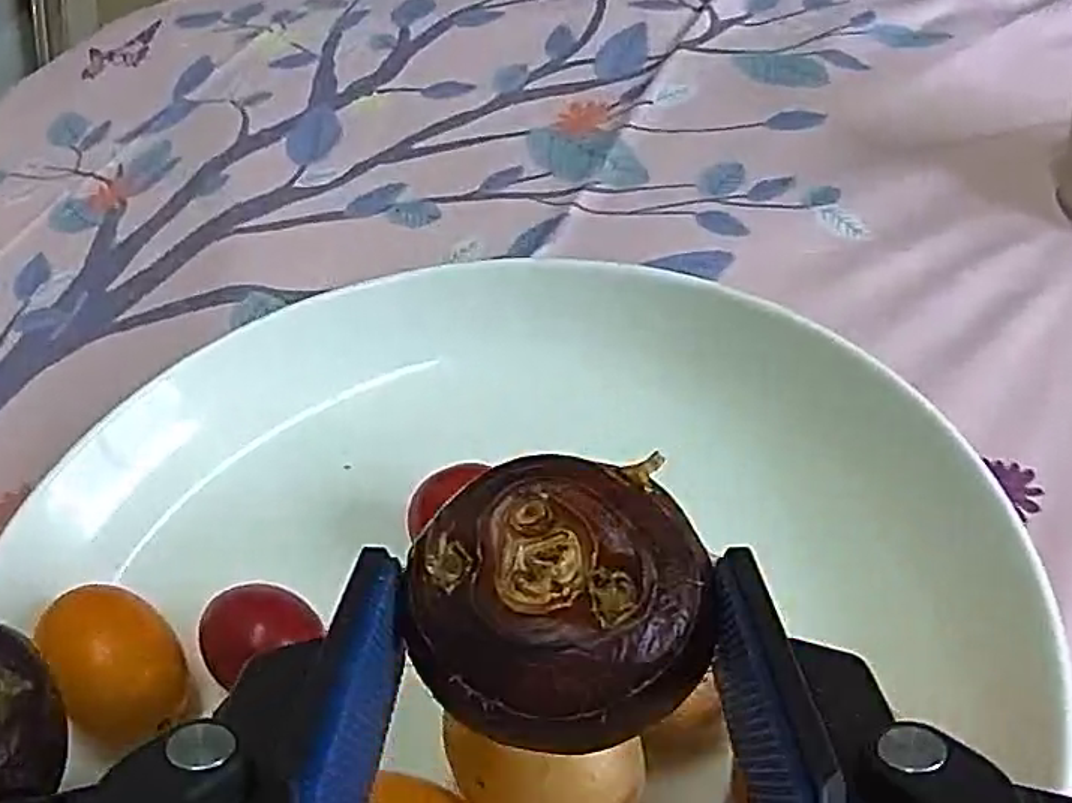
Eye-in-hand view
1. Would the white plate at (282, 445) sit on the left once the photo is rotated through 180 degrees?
no
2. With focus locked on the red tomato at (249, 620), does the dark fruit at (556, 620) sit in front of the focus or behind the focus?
in front of the focus
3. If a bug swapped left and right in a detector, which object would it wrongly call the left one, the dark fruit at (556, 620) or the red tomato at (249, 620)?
the dark fruit
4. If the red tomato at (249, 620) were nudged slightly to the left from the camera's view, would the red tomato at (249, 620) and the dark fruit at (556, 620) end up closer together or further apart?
further apart
